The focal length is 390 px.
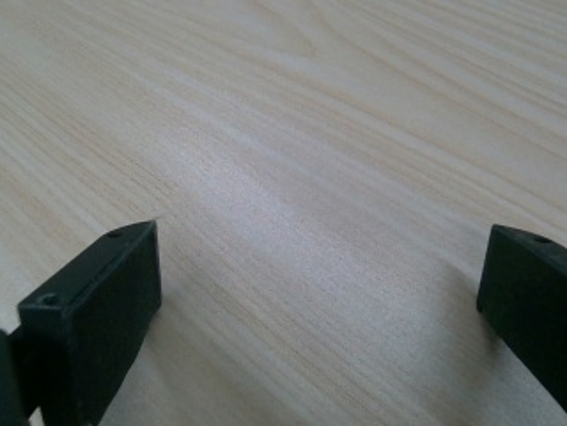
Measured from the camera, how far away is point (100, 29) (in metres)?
0.15

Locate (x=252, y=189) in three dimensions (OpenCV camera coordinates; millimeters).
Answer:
(-10, -7, 119)

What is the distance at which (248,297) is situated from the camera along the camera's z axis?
0.339 ft

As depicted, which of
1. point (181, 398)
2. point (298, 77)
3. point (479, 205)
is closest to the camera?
point (181, 398)

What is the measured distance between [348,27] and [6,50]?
0.445 feet

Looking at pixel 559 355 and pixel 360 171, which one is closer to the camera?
pixel 559 355

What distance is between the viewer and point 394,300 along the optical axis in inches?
4.04

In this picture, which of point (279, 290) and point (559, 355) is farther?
point (279, 290)

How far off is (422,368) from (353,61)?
10.8 cm

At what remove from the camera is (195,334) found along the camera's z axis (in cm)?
9.9

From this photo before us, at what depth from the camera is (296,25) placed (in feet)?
0.51

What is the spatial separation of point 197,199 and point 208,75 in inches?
2.09

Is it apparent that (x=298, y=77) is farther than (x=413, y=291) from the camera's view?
Yes

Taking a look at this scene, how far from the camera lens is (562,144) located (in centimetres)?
12.6

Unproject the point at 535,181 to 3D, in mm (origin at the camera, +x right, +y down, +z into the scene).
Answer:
(79, -10, 120)

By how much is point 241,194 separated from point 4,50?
117 millimetres

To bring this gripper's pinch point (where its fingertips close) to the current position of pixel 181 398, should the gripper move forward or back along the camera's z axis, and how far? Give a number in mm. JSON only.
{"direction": "back", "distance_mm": 21}

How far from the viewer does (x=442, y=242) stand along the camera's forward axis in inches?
4.35

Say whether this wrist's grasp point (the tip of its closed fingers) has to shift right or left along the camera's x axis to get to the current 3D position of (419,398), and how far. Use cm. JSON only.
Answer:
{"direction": "right", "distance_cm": 2.4}

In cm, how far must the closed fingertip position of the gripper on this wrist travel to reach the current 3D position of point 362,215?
1.7

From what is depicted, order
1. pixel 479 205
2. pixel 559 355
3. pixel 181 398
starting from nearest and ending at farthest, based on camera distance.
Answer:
pixel 559 355 → pixel 181 398 → pixel 479 205

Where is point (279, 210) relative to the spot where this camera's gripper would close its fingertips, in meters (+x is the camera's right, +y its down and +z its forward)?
(-0.009, -0.009, 0.003)

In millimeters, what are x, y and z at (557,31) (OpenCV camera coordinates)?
(108, -72, 152)

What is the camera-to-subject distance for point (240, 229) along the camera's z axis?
11.3 cm

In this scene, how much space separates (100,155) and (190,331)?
0.07m

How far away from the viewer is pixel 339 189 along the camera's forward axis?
0.12 m
